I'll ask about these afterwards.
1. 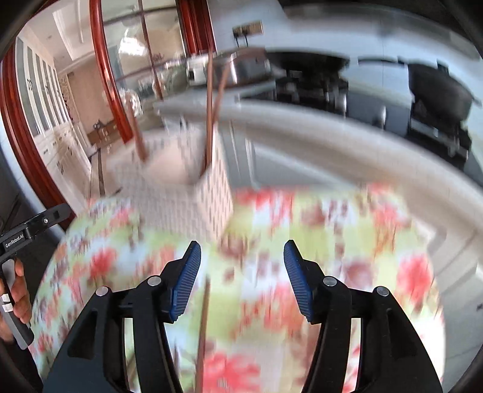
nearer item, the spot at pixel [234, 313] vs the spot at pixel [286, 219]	the spot at pixel [234, 313]
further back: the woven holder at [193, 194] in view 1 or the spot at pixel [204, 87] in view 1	the spot at pixel [204, 87] in view 1
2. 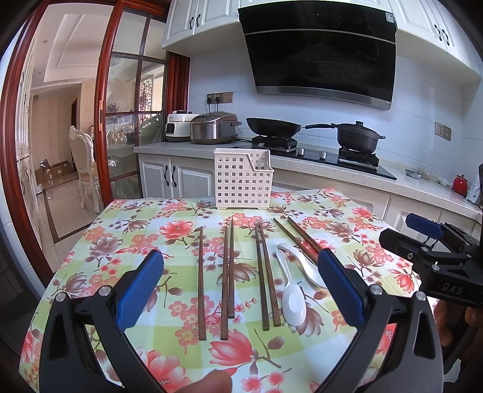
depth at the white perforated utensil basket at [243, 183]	45 cm
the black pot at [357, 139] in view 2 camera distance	70 cm
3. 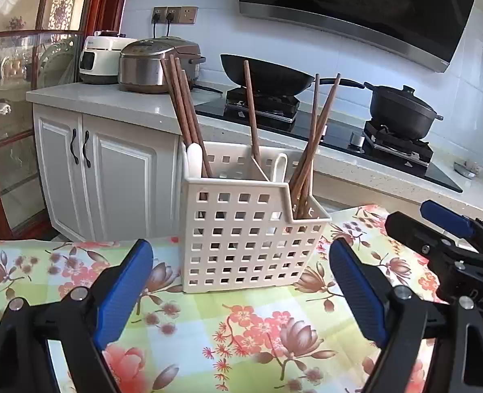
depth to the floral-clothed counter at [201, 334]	22 cm
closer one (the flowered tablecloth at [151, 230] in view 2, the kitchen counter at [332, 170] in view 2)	the flowered tablecloth
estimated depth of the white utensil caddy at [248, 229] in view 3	22 cm
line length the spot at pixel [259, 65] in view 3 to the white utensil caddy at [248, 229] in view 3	54 cm
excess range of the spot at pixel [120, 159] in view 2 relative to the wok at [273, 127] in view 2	35 cm
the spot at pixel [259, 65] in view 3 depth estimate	60 cm
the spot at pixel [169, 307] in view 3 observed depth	24 cm
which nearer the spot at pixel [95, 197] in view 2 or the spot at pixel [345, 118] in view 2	the spot at pixel [345, 118] in view 2
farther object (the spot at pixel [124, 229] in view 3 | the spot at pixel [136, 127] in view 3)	the spot at pixel [124, 229] in view 3
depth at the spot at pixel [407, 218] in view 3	14 cm
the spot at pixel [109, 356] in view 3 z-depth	17 cm
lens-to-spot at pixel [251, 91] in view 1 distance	65 cm
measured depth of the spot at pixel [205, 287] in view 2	24 cm
